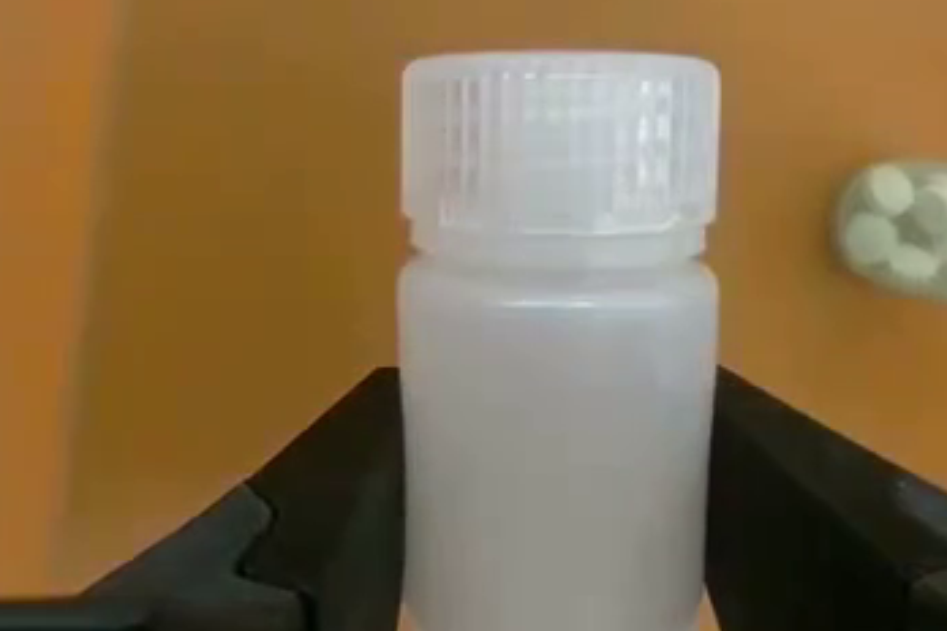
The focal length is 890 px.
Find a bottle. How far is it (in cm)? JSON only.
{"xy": [556, 289], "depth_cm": 8.3}
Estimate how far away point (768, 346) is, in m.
0.159
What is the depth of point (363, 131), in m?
0.144
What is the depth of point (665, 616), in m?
0.090
